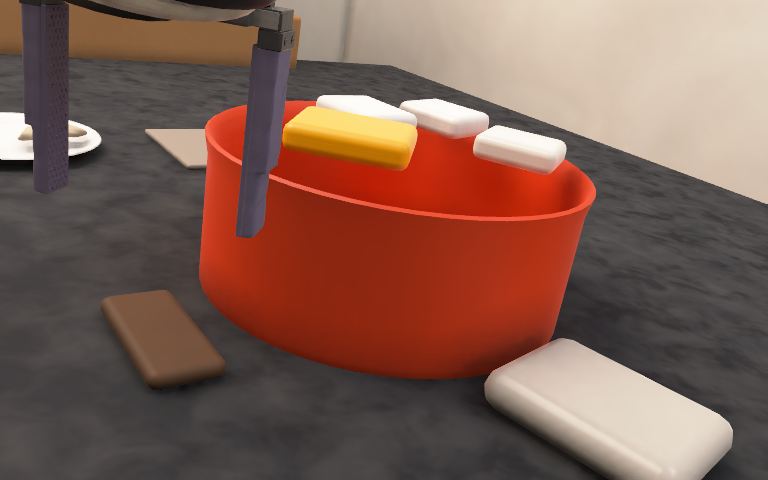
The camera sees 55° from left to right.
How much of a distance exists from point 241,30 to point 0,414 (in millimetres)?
1422

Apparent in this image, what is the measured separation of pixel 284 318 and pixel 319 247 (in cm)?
7.2

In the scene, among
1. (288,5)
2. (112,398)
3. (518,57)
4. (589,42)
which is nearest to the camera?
(112,398)

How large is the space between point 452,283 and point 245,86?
1122mm

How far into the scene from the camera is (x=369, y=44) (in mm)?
2744

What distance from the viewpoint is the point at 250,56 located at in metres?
1.79

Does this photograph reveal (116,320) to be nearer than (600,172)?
Yes

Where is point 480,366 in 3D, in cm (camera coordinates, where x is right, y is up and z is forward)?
(8.0, -10.4, 60.8)

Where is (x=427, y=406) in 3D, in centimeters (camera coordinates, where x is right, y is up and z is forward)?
(3.3, -12.6, 55.7)

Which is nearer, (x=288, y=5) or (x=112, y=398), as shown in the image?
(x=112, y=398)

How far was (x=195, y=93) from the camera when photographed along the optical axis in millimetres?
1429

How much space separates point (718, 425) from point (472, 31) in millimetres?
1925

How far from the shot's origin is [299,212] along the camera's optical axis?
0.56 m

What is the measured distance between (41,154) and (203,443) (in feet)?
0.70

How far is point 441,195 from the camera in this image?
2.917ft

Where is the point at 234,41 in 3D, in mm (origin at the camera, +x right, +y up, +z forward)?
(-356, 473, 1754)

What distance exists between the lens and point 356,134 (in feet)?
2.02

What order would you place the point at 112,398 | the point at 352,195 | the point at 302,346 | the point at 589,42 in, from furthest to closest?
1. the point at 589,42
2. the point at 352,195
3. the point at 302,346
4. the point at 112,398

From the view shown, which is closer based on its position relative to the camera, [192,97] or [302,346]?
[302,346]

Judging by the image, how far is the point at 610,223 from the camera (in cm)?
106.7

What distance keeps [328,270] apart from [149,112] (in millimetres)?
799

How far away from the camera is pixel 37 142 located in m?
0.47

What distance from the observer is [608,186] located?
4.150 feet
